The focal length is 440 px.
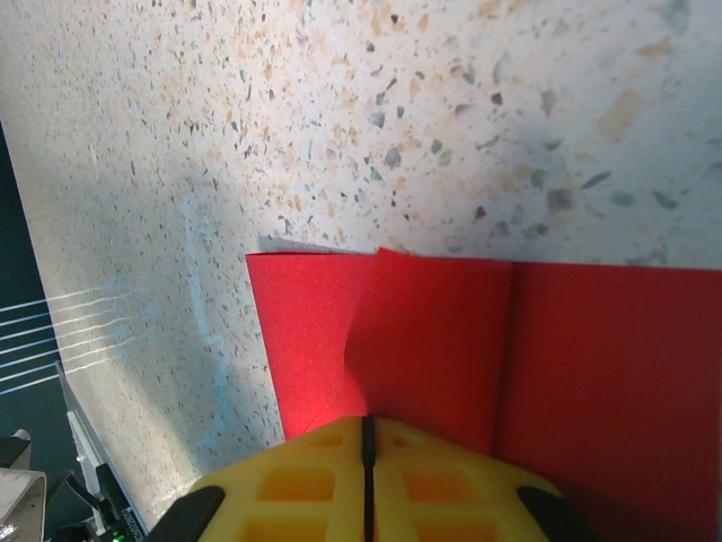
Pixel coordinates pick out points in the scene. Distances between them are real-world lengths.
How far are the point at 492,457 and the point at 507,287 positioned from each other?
0.03 metres

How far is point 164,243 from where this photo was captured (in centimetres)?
16.8

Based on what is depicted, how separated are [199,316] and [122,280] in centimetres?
9.6

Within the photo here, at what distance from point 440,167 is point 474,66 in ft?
0.05

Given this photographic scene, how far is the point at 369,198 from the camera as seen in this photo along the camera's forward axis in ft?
0.27

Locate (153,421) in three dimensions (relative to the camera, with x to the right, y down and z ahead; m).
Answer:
(-0.119, 0.083, 0.250)

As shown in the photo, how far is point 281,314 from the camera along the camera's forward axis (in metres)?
0.11

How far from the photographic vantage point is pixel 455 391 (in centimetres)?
7.2

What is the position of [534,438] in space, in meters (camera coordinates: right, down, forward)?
(0.025, 0.024, 0.065)

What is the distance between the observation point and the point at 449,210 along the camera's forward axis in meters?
0.07

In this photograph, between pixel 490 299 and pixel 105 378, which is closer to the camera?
pixel 490 299

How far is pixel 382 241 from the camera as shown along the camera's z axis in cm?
8.1

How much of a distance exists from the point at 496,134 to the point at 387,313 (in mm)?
36

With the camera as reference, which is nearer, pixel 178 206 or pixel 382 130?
pixel 382 130

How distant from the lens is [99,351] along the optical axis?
1.070ft

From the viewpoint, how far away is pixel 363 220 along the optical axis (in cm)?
8.4

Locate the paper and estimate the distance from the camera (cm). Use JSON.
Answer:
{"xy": [587, 374], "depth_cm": 5.7}

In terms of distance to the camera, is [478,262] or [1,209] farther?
[1,209]
